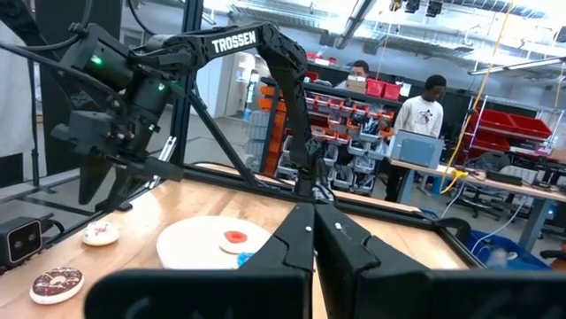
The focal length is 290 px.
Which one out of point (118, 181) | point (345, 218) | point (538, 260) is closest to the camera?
point (345, 218)

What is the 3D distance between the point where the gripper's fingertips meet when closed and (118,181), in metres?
0.358

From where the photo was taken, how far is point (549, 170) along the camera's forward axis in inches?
105.59

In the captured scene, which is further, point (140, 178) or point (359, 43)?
point (359, 43)

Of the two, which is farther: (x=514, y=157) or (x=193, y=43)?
(x=514, y=157)

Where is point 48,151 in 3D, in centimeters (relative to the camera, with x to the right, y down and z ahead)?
(-196.7, -7.4, 237.0)

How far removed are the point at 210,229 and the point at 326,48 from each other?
190.07 inches

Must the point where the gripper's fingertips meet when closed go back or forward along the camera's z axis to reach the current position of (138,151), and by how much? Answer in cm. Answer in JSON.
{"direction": "forward", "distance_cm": 27.8}

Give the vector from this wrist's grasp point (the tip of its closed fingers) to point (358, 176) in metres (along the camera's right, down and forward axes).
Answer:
(0.584, 0.108, 2.191)

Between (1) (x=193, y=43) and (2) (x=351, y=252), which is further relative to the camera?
(1) (x=193, y=43)

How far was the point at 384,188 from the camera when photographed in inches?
100.09

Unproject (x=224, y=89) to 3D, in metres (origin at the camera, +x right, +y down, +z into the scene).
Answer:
(-0.973, -1.160, 4.653)

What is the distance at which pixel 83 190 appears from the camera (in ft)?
1.272

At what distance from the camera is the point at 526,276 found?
3.5cm

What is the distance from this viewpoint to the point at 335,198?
784mm

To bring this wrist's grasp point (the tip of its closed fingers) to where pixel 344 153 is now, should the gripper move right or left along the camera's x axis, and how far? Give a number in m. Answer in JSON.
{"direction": "right", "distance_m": 0.466}

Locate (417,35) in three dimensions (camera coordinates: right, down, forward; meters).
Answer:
(2.067, -1.944, 4.416)

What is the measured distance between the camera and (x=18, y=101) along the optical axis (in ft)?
6.694

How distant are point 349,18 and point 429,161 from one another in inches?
125.89

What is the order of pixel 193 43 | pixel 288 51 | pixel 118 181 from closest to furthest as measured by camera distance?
pixel 118 181, pixel 193 43, pixel 288 51

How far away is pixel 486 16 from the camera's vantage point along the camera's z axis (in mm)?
4124

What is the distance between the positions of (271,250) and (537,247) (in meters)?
3.638

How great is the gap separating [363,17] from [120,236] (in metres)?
4.750

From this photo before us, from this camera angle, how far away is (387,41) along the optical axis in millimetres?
4556

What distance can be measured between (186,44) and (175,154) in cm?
40.2

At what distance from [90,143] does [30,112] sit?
8.061ft

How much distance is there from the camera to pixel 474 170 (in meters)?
2.293
